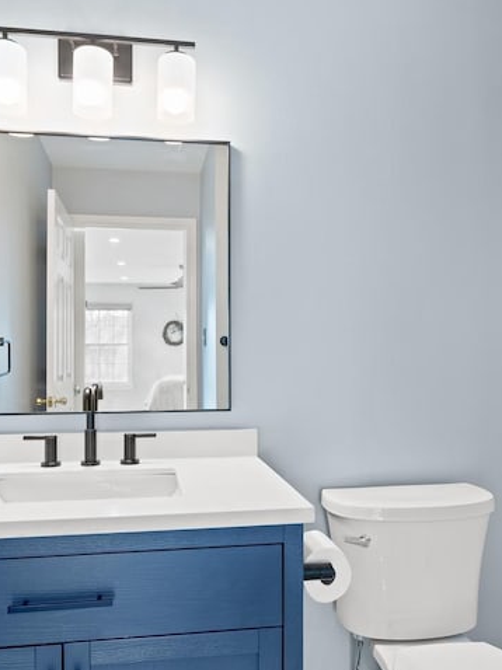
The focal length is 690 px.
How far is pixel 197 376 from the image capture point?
1.90 m

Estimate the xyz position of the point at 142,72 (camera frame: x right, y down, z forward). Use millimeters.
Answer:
(-299, -714, 1926)

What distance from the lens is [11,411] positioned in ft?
5.93

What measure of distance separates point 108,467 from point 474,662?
3.21 ft

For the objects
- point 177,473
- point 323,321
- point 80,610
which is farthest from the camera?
point 323,321

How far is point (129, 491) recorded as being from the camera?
5.49 ft

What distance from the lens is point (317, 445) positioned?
197 cm

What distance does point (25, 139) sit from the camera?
6.07 ft

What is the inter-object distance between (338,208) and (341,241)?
96 mm

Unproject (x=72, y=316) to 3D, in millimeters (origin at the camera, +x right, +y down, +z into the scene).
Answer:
(-482, -48, 1846)

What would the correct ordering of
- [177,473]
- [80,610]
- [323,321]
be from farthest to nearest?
[323,321] → [177,473] → [80,610]

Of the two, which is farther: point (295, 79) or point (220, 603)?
point (295, 79)

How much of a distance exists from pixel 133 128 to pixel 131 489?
3.22 feet

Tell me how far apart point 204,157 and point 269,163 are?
0.19 m

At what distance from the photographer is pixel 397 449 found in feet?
6.60

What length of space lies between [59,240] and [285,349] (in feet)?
2.26

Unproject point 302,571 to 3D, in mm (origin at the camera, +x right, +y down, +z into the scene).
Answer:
(98, 458, 1306)

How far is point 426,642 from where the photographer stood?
176 cm

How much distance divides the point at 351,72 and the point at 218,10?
1.35 ft

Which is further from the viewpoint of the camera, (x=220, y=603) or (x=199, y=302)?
(x=199, y=302)

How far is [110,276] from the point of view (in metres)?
1.87

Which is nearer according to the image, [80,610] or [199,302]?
[80,610]

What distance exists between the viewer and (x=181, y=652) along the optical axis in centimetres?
124
